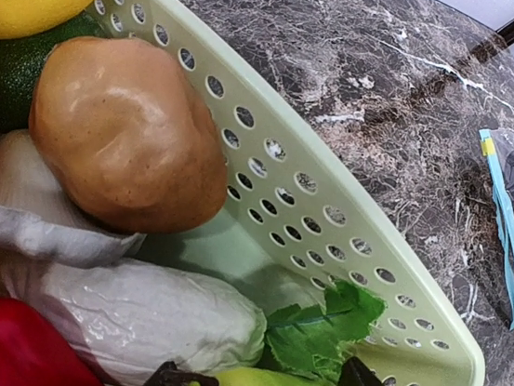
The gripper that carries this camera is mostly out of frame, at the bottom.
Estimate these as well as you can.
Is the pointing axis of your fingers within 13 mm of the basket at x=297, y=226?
no
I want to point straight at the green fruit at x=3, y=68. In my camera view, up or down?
up
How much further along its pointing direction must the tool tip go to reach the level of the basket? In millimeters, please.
49
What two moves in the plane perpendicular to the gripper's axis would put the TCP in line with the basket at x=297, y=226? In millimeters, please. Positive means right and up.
15, 29
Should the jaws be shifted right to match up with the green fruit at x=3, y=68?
no
